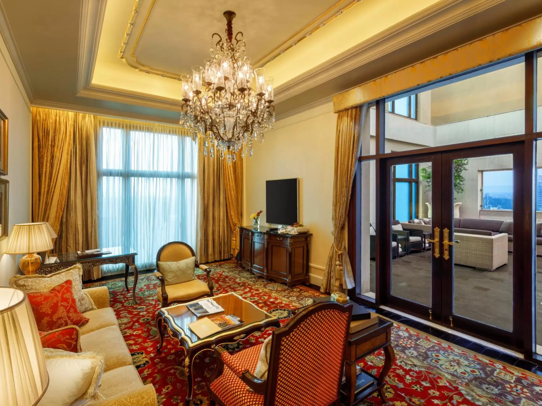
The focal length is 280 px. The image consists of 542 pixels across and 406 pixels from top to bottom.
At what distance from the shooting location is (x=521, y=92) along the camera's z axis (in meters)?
2.93

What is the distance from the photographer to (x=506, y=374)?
2553 mm

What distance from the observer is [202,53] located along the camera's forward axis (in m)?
4.01

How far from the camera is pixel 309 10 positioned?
308cm

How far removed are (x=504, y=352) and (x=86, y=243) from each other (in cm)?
604

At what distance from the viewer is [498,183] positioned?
3.11m

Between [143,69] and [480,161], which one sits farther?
[143,69]

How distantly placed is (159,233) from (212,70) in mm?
3797

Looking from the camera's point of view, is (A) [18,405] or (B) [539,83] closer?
(A) [18,405]

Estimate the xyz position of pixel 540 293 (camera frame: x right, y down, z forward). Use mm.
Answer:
(3576, 1204, 3969)

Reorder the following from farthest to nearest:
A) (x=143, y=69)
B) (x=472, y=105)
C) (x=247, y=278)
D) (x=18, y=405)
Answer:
1. (x=247, y=278)
2. (x=143, y=69)
3. (x=472, y=105)
4. (x=18, y=405)

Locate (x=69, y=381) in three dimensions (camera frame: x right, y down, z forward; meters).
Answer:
(-0.86, 0.76, 1.17)

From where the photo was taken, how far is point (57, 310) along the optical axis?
213 cm

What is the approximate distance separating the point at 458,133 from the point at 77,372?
3.98 meters

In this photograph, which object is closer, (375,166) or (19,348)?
(19,348)

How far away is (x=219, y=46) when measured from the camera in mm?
3371

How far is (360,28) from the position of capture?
3464 millimetres

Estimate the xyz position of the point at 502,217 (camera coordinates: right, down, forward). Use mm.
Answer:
(2407, 155, 3094)

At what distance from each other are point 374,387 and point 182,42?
428cm

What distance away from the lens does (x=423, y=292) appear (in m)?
4.01

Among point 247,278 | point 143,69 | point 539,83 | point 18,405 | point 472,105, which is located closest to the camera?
point 18,405

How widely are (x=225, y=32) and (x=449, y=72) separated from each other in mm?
2577

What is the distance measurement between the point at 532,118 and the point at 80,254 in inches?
221
